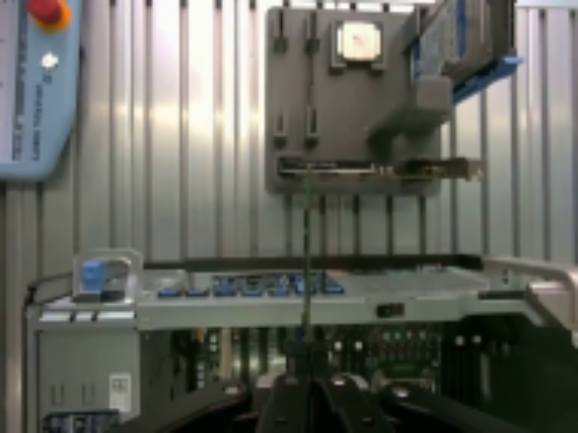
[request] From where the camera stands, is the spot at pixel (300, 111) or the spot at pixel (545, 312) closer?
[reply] the spot at pixel (545, 312)
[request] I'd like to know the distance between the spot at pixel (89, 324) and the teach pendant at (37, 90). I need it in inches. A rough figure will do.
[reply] approx. 11 inches
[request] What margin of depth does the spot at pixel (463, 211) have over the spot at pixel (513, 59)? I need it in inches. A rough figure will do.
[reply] approx. 7 inches
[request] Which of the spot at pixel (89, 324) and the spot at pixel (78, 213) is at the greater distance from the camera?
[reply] the spot at pixel (78, 213)
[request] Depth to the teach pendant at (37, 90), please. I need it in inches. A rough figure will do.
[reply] approx. 14 inches
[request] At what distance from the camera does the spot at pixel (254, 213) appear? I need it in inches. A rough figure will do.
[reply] approx. 16 inches
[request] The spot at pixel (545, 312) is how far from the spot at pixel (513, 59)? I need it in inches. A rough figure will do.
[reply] approx. 7 inches
